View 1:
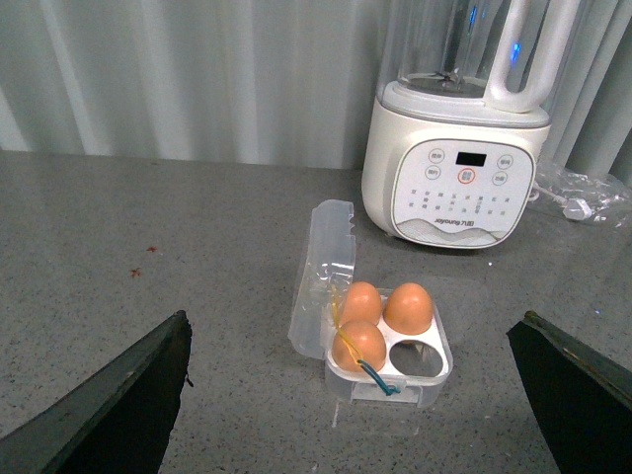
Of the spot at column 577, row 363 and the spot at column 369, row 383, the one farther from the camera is the spot at column 369, row 383.
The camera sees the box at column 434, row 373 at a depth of 30.0 cm.
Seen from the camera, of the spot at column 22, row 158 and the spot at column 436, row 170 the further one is the spot at column 22, row 158.
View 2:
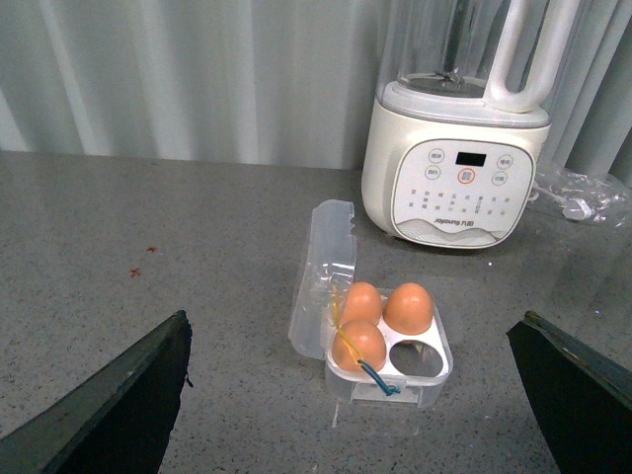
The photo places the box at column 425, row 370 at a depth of 30.8 cm.
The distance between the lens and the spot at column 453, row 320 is 39.5 cm.
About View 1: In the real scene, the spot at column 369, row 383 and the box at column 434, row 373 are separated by 5.3 cm, point to point.
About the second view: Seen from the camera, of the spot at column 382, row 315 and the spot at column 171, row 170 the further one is the spot at column 171, row 170.
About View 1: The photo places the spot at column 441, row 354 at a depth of 30.7 cm.
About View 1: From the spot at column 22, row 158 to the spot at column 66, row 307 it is 50.4 cm.
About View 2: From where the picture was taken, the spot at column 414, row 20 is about 46.6 cm away.
